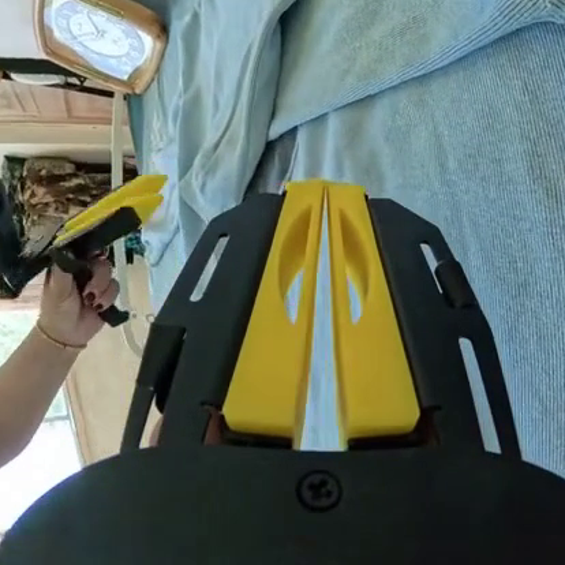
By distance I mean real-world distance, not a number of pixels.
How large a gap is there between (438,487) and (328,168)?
248 mm

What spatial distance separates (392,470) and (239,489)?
0.88 inches

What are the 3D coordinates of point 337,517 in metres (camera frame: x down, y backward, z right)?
(0.034, -0.050, 0.007)

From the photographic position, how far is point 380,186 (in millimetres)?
225

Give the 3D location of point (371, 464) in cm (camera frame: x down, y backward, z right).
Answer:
(2.8, -5.5, 1.3)

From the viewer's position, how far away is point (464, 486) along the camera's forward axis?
0.165 feet

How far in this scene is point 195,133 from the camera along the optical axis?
1.943 ft

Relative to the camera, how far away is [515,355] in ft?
0.52

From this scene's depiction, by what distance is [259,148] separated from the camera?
36.6 centimetres

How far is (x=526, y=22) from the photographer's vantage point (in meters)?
0.12

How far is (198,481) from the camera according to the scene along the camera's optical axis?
2.14 inches

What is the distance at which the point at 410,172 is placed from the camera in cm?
20.2

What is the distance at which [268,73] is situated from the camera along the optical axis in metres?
0.32

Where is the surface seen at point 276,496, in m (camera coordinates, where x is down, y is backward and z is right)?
(0.031, -0.053, -0.001)

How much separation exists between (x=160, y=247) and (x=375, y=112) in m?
0.79
